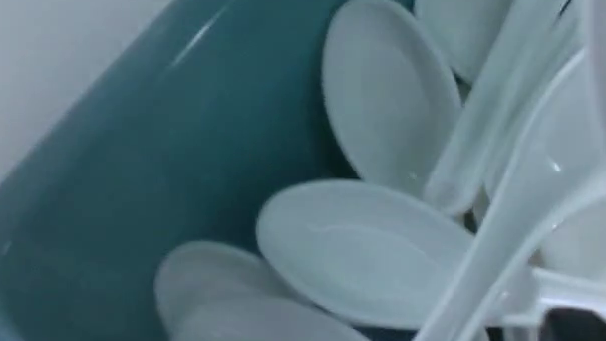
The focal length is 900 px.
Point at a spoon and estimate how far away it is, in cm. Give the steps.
Location: (391, 95)
Edges: (349, 160), (417, 24)
Size in the image = √((417 − 349)² + (160 − 24)²) = 152 px
Actual size ≈ 4.6 cm
Distance = focal length × actual size / size in the image = 900 × 4.6 / 152 = 27.2 cm
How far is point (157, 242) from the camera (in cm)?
26.4
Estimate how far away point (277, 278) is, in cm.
26.9
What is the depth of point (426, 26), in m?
0.276
